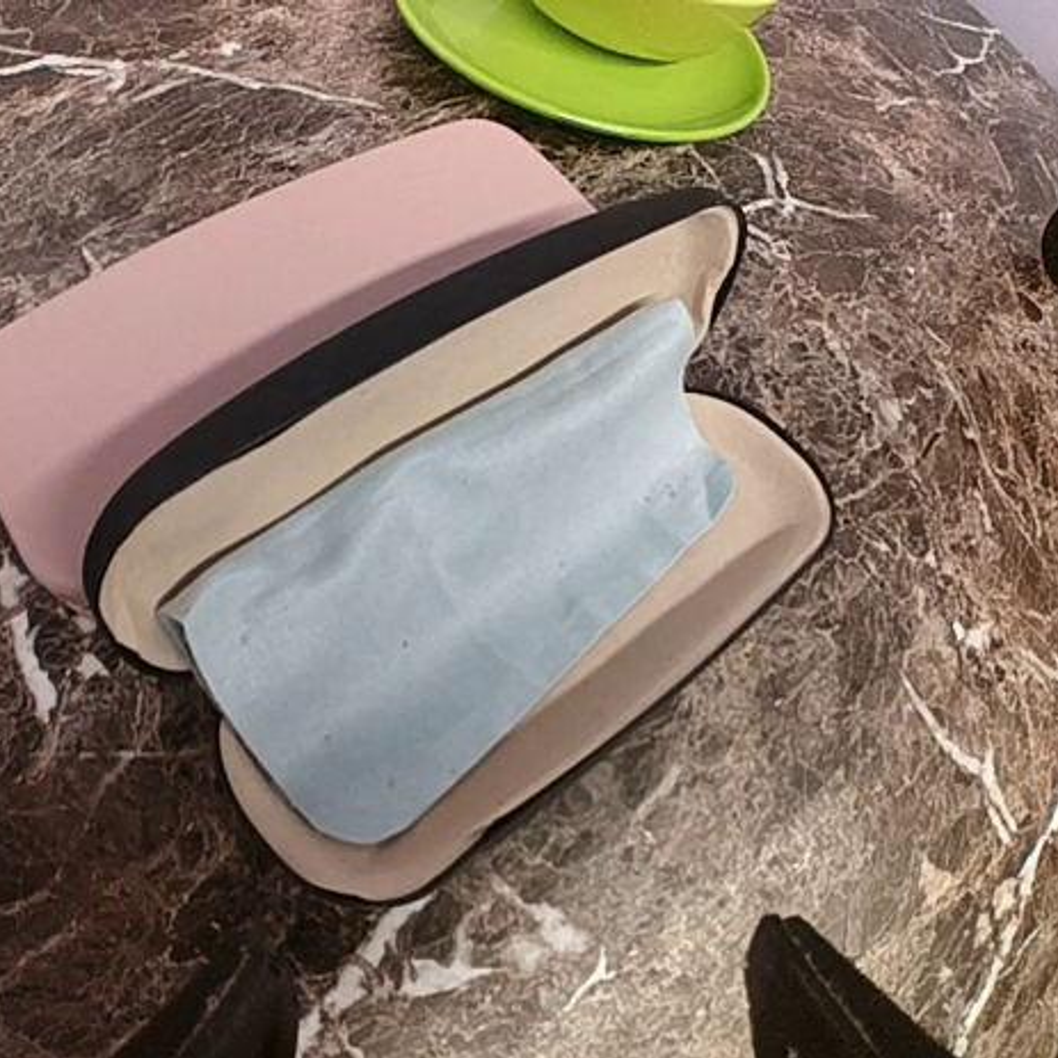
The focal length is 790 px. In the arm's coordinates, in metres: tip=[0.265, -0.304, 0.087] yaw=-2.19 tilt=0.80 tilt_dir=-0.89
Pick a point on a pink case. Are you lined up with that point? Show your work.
Pink case: pixel (110, 366)
Spot straight below the gripper: (432, 908)
Gap right in the image ≈ -0.077 m
Gap up in the image ≈ 0.108 m
Image right, in the arm's axes = (cos(yaw), sin(yaw)) = (cos(-2.19), sin(-2.19)) = (-0.580, -0.814)
Image up, in the arm's axes = (-sin(yaw), cos(yaw)) = (0.814, -0.580)
Move = gap right * image right + gap up * image up = -0.077 * (-0.580, -0.814) + 0.108 * (0.814, -0.580) = (0.133, 0.000) m
Target = tip + move = (0.265, -0.304) + (0.133, 0.000) = (0.398, -0.304) m
Length of the move = sqrt(0.133^2 + 0.000^2) = 0.133 m
Lined up (within 0.02 m)? 0.133 >= 0.02, so no
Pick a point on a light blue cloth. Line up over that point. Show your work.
Light blue cloth: pixel (371, 640)
Spot straight below the gripper: (432, 908)
Gap right in the image ≈ -0.016 m
Gap up in the image ≈ 0.056 m
Image right, in the arm's axes = (cos(yaw), sin(yaw)) = (cos(-2.19), sin(-2.19)) = (-0.580, -0.814)
Image up, in the arm's axes = (-sin(yaw), cos(yaw)) = (0.814, -0.580)
Move = gap right * image right + gap up * image up = -0.016 * (-0.580, -0.814) + 0.056 * (0.814, -0.580) = (0.055, -0.019) m
Target = tip + move = (0.265, -0.304) + (0.055, -0.019) = (0.320, -0.323) m
Length of the move = sqrt(0.055^2 + (-0.019)^2) = 0.058 m
Lined up before moving (within 0.02 m)? 0.058 >= 0.02, so no
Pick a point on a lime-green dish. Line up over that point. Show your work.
Lime-green dish: pixel (497, 44)
Spot straight below the gripper: (432, 908)
Gap right in the image ≈ 0.012 m
Gap up in the image ≈ 0.275 m
Image right, in the arm's axes = (cos(yaw), sin(yaw)) = (cos(-2.19), sin(-2.19)) = (-0.580, -0.814)
Image up, in the arm's axes = (-sin(yaw), cos(yaw)) = (0.814, -0.580)
Move = gap right * image right + gap up * image up = 0.012 * (-0.580, -0.814) + 0.275 * (0.814, -0.580) = (0.217, -0.169) m
Target = tip + move = (0.265, -0.304) + (0.217, -0.169) = (0.482, -0.473) m
Length of the move = sqrt(0.217^2 + (-0.169)^2) = 0.275 m
Lined up before moving (within 0.02 m)? 0.275 >= 0.02, so no
